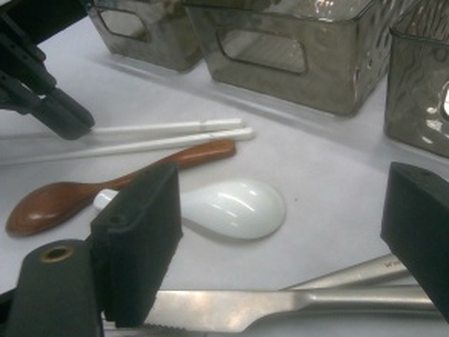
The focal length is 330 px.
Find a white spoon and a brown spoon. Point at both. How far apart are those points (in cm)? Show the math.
White spoon: pixel (237, 208), depth ≈ 21.2 cm
Brown spoon: pixel (54, 202), depth ≈ 24.2 cm
Gap across the image ≈ 13.4 cm
Depth gap = 24.2 - 21.2 = 3.0 cm
Straight-line distance = √(gap across the image² + depth gap²) = √(13.4² + 3.0²) = 13.7 cm
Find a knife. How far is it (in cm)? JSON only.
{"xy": [191, 310], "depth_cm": 16.5}
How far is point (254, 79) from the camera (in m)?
0.282
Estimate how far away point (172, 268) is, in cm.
20.0
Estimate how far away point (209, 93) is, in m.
0.314
